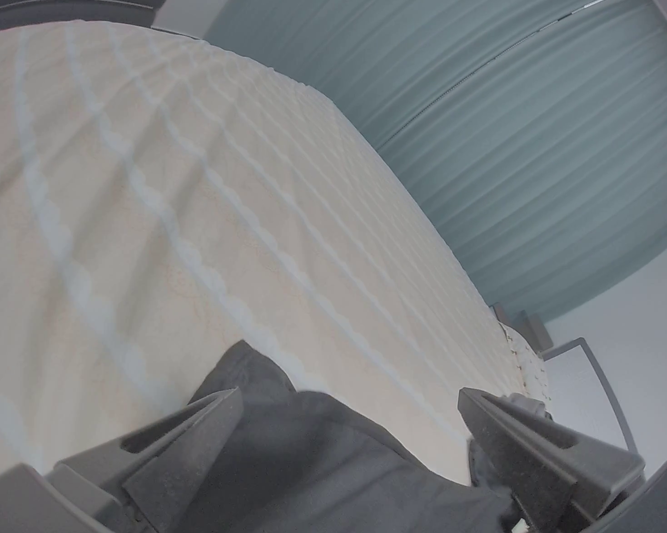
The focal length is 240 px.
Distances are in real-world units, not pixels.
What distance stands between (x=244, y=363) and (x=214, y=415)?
67 millimetres

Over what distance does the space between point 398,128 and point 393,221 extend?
0.946 m

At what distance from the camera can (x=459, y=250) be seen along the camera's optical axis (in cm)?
139.5

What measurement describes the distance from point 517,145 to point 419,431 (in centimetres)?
148.4

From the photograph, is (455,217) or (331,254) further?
(455,217)

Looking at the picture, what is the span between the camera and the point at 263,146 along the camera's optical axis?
31.6cm

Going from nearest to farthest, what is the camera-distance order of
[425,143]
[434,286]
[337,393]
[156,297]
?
[156,297]
[337,393]
[434,286]
[425,143]

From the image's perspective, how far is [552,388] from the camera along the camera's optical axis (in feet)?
3.143

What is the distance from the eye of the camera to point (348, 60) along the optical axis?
43.93 inches

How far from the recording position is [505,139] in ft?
3.352

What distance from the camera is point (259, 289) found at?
191 millimetres

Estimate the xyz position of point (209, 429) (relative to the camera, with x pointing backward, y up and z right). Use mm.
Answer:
(-68, -57, -45)

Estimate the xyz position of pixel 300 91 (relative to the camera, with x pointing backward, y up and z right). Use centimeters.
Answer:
(-70.0, 59.7, -12.0)

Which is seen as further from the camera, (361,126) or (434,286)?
(361,126)

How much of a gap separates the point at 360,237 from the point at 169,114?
12.29 inches

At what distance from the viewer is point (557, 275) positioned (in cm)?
119.7

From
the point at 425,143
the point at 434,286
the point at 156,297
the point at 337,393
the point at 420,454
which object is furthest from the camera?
the point at 425,143

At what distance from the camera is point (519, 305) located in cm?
140.4

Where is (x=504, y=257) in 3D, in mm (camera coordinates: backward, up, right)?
(-1302, 72, 1097)

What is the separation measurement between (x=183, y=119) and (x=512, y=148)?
1.490 meters

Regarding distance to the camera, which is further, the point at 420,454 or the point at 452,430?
the point at 452,430

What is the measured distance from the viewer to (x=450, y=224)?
134.2cm

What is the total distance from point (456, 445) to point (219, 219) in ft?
1.362
